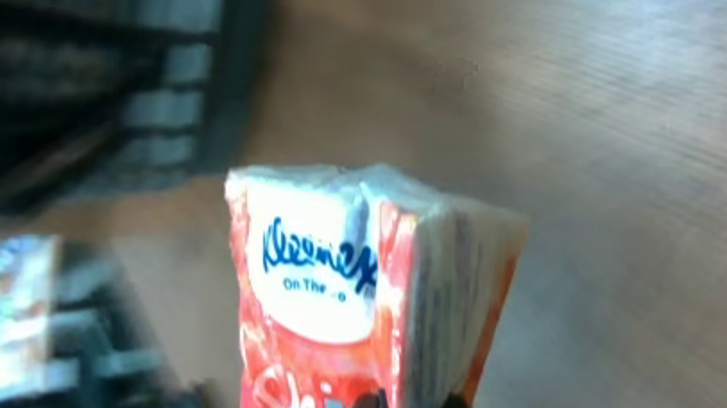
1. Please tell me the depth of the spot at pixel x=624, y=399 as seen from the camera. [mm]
It's about 207 millimeters away.
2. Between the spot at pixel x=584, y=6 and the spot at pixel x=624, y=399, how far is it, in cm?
Close to 15.2 centimeters.
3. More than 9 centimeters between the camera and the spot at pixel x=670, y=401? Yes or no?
Yes.
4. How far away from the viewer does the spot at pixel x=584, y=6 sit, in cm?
Roughly 22.3 centimeters from the viewpoint.
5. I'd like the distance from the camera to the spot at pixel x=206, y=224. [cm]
Roughly 52.6 centimeters.
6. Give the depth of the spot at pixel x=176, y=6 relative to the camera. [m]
I'd estimate 0.402 meters.
